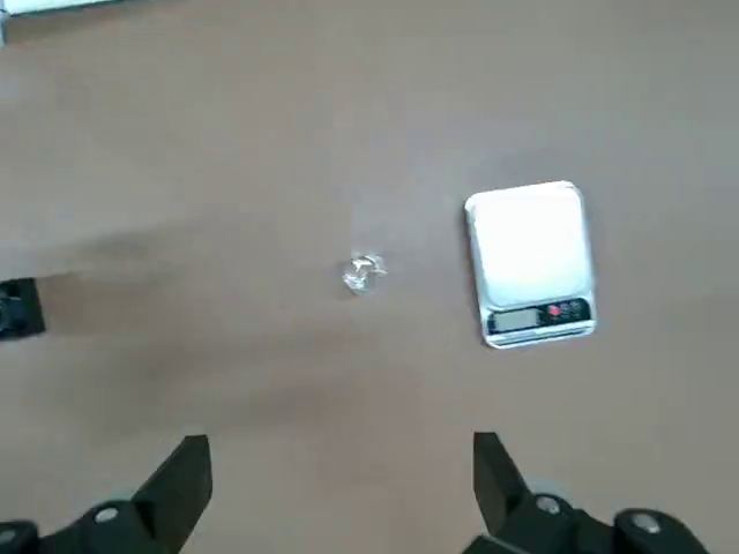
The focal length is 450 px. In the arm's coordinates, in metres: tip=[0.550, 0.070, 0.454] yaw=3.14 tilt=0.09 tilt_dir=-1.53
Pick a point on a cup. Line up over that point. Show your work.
Cup: pixel (361, 274)
Spot straight below the gripper: (367, 312)
Offset right in the picture: about -0.007 m
Offset up in the picture: about 0.052 m
Picture right, in the arm's axes = (cos(yaw), sin(yaw)) = (cos(3.14), sin(3.14)) = (-1.000, 0.002)
Picture up, in the arm's axes = (-sin(yaw), cos(yaw)) = (-0.002, -1.000)
Move = offset right * picture right + offset up * picture up = -0.007 * (-1.000, 0.002) + 0.052 * (-0.002, -1.000) = (0.007, -0.052) m
Goal = tip + move = (0.550, 0.070) + (0.007, -0.052) = (0.557, 0.018) m
Length of the move = sqrt(0.007^2 + (-0.052)^2) = 0.052 m
Lined up already (within 0.02 m)? 0.052 >= 0.02, so no
